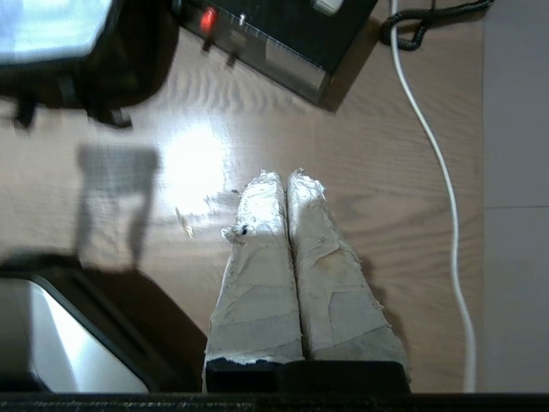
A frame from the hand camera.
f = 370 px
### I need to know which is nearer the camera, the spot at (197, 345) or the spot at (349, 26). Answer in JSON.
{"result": "spot at (349, 26)"}

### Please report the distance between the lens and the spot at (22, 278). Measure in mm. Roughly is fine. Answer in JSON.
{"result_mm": 342}

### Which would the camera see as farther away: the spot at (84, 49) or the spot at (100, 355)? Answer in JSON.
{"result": "spot at (84, 49)"}

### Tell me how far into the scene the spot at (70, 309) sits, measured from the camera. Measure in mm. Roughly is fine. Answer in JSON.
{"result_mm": 348}

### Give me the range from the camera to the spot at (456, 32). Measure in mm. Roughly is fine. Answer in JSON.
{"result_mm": 640}

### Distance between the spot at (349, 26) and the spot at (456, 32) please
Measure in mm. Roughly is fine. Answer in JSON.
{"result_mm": 268}

